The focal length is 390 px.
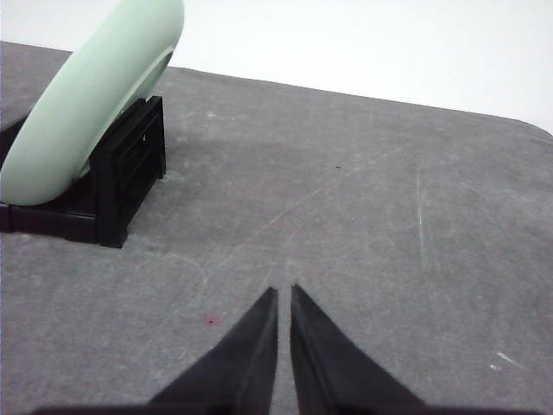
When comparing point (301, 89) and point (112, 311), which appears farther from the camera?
point (301, 89)

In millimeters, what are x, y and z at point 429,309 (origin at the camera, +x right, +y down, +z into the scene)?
(107, 76, 289)

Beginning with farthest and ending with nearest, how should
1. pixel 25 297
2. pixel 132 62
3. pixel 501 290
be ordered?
pixel 501 290 → pixel 25 297 → pixel 132 62

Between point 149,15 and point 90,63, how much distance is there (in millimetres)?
48

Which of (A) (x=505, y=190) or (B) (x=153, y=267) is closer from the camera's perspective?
(B) (x=153, y=267)

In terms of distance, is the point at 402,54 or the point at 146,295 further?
the point at 402,54

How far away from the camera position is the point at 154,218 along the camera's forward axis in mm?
334

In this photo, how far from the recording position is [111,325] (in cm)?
24.1

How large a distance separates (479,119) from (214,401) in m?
0.742

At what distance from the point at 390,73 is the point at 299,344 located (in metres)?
0.666

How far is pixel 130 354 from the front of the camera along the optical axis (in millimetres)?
226

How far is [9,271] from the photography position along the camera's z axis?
0.265 m

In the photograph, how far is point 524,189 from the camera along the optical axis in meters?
0.478

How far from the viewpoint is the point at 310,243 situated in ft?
1.099

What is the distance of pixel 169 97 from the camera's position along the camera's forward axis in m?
0.568

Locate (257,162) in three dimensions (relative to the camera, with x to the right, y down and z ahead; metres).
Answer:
(-0.031, -0.049, 0.442)

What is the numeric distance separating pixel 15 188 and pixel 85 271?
72 mm

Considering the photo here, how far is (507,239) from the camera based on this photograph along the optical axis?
382mm

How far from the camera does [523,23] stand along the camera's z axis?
0.626 meters

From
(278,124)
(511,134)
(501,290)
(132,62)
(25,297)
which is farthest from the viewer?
(511,134)

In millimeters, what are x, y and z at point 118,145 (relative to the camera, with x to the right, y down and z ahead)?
(-112, -41, 266)

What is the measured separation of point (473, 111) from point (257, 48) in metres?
0.404

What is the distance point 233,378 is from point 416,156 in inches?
19.34
